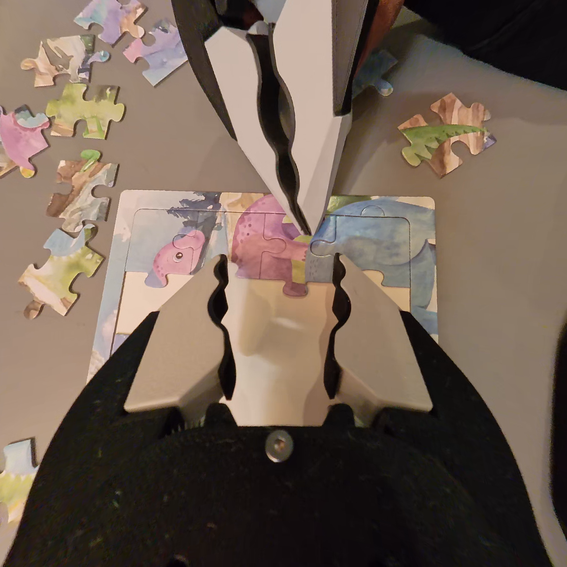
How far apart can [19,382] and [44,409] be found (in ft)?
0.087

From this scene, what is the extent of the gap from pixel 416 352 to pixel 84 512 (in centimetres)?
8.7

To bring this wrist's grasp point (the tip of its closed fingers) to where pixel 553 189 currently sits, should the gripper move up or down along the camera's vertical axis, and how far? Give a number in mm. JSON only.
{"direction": "up", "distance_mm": 45}

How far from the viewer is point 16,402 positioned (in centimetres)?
15.5

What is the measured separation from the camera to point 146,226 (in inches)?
6.60

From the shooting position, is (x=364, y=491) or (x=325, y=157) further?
(x=325, y=157)

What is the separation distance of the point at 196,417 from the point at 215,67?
5.77 inches

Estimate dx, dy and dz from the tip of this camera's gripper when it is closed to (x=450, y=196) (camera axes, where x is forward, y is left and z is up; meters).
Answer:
(0.002, -0.108, 0.042)

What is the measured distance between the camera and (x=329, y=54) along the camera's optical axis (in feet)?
0.288

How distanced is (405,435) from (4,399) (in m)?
0.238

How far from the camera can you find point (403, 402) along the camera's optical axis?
2.46 inches

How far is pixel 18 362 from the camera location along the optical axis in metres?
0.159

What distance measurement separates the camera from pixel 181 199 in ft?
0.554

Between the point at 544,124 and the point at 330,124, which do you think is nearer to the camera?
the point at 330,124

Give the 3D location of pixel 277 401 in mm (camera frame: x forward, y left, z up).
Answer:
(143, 4, -71)

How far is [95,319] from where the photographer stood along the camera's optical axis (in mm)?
160

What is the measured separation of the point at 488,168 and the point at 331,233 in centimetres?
11.1

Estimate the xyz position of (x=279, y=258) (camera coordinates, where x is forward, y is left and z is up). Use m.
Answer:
(0.157, 0.003, 0.017)

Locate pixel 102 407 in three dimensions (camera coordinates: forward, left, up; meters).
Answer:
(0.060, 0.046, -0.031)

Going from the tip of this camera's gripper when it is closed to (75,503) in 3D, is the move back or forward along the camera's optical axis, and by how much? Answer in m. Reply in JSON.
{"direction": "back", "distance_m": 0.107}

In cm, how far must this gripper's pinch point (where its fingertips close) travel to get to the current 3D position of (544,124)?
19.4

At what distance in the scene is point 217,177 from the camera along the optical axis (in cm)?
17.0

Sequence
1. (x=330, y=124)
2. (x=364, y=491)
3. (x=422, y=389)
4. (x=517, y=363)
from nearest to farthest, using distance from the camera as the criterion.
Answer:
1. (x=364, y=491)
2. (x=422, y=389)
3. (x=330, y=124)
4. (x=517, y=363)

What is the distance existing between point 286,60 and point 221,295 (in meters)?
0.099

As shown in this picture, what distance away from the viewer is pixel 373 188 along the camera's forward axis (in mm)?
159

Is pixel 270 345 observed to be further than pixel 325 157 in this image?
Yes

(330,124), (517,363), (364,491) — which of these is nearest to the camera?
(364,491)
